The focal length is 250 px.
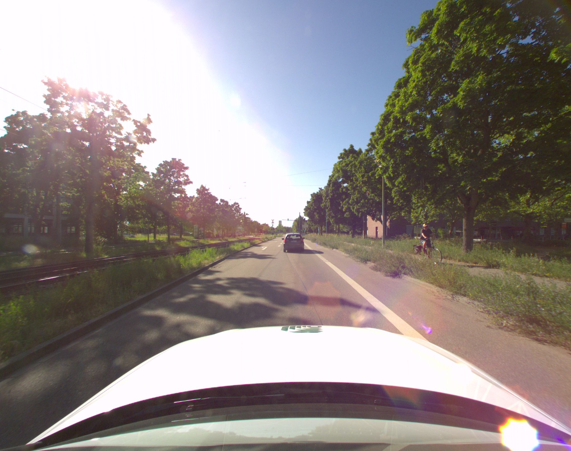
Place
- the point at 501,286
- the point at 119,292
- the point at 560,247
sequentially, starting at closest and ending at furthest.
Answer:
1. the point at 501,286
2. the point at 119,292
3. the point at 560,247

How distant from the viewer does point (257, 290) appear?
6742mm

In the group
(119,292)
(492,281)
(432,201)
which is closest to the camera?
(492,281)

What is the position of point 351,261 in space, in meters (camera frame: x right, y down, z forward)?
(3.47, 1.83, 12.69)

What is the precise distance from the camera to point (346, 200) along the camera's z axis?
31488 millimetres

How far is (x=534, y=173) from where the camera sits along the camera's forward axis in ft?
33.4

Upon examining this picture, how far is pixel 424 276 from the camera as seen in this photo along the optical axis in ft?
21.4

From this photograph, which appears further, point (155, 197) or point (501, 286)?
point (155, 197)

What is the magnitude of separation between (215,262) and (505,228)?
79390 mm

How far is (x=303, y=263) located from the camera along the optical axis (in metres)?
12.3

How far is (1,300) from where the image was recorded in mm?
4584

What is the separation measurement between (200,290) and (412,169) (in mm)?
10444

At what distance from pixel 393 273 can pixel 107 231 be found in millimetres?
54734

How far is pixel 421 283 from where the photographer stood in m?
6.72

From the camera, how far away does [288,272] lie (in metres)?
9.48

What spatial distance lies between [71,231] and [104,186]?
3413 cm

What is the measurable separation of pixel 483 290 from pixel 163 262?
9.43 m

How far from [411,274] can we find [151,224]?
58.5m

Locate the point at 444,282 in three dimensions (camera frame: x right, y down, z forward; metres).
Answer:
(4.00, 1.41, 5.98)

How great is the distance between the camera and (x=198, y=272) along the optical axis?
9.96 m

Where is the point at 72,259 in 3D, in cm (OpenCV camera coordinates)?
(-1257, 204, 1537)

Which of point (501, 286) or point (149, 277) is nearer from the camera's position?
point (501, 286)

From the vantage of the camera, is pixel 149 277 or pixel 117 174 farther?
pixel 117 174
